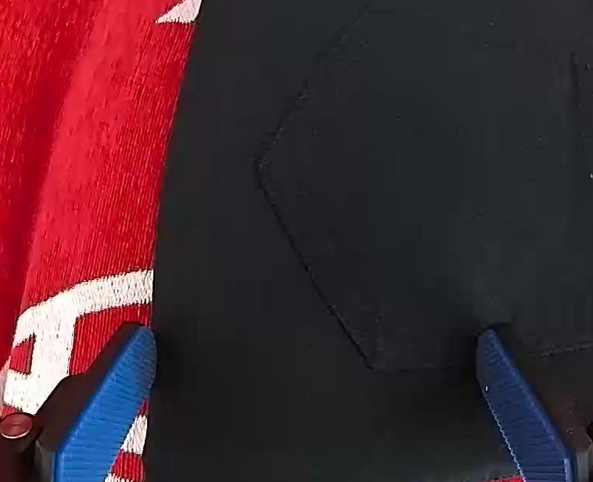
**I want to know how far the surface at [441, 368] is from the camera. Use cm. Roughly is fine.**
12 cm

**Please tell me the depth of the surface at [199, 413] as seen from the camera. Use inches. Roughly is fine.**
5 in

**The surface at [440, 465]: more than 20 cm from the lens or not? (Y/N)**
N

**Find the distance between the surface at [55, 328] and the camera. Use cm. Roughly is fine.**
20 cm

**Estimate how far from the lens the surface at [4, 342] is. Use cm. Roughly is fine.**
21 cm

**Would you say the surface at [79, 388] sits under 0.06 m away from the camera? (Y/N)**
N

